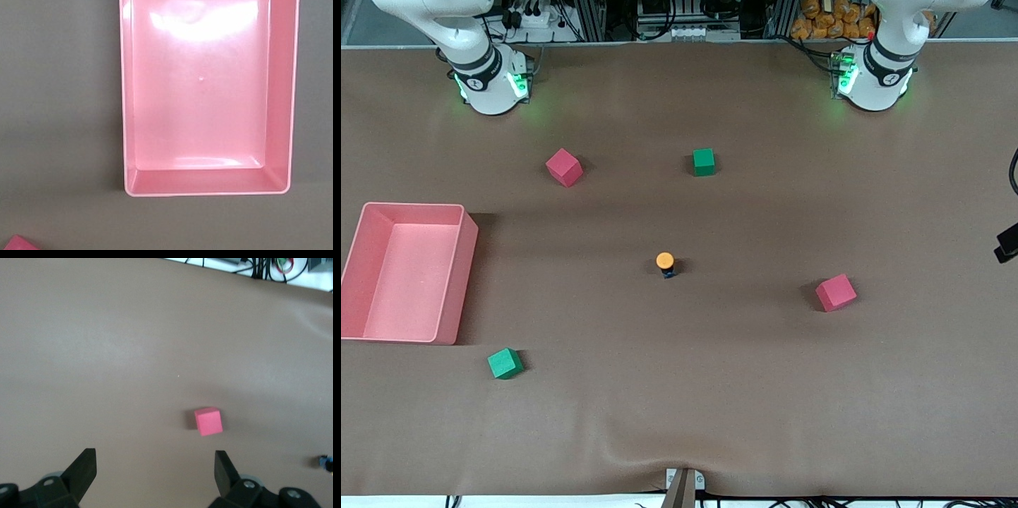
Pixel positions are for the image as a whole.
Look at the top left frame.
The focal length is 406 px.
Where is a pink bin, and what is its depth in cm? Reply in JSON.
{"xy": [285, 78], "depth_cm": 58.8}
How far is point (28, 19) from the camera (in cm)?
63.5
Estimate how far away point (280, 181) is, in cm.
60.8
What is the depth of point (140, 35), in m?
0.640
